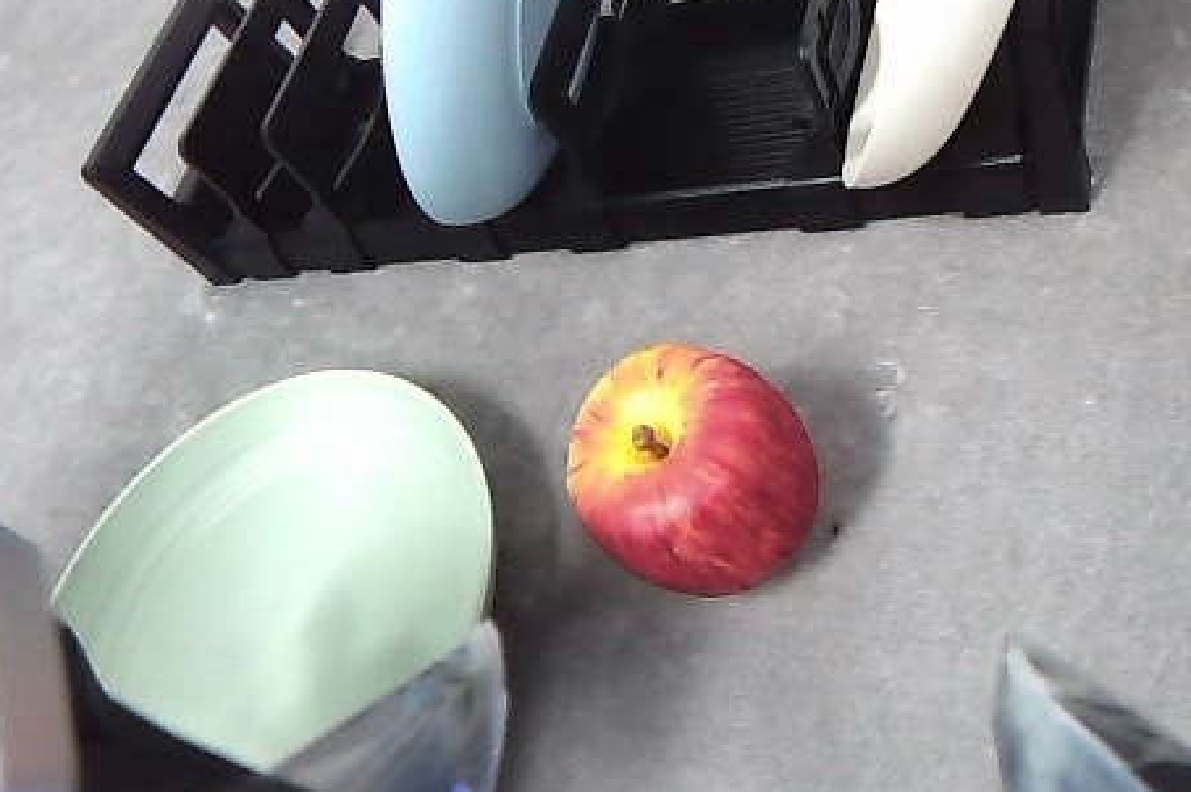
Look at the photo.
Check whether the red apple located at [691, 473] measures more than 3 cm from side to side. Yes
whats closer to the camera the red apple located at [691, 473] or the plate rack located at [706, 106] The red apple.
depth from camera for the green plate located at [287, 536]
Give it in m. Somewhere near 0.454 m.
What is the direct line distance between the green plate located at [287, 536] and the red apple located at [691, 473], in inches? It comes to 8.4 in.
